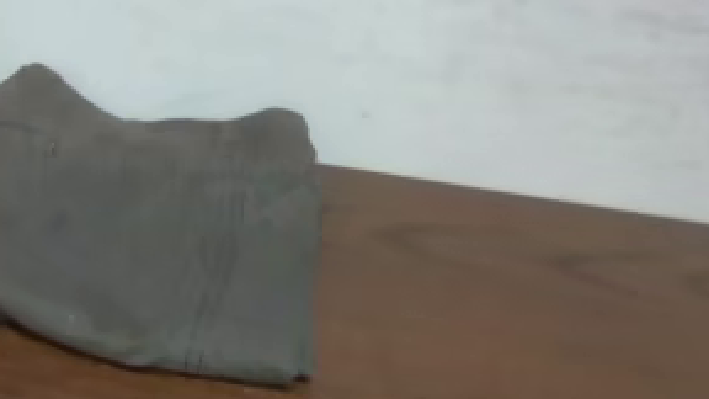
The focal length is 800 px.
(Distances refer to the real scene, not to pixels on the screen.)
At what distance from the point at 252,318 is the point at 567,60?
1.058ft

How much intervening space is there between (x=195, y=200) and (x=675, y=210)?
14.98 inches

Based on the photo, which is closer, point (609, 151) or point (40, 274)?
point (40, 274)

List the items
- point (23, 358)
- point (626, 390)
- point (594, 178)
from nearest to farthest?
point (23, 358) → point (626, 390) → point (594, 178)

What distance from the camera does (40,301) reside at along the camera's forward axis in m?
0.359

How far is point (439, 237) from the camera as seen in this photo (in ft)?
1.808

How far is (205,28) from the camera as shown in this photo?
1.894 ft

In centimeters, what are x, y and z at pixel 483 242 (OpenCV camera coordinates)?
(8.5, 3.0, 55.5)

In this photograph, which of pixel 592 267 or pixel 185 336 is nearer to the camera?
pixel 185 336

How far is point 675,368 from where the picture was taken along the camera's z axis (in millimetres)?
460

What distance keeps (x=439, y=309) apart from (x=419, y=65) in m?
0.199

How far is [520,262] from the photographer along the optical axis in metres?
0.539

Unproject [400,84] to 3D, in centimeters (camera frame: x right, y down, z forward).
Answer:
(3.0, -8.1, 59.8)

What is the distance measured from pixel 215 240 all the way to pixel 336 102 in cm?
20.2

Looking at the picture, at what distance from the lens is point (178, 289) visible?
39.6cm

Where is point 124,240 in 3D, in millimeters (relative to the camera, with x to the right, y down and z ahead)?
(-125, 22, 422)

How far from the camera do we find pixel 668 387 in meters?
0.441

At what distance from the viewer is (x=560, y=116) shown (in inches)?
24.02

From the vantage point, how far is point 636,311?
1.672 ft

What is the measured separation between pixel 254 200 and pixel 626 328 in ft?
0.760

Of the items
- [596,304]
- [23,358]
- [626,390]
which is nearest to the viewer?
[23,358]

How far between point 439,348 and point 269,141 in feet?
0.641

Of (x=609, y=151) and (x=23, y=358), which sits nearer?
(x=23, y=358)
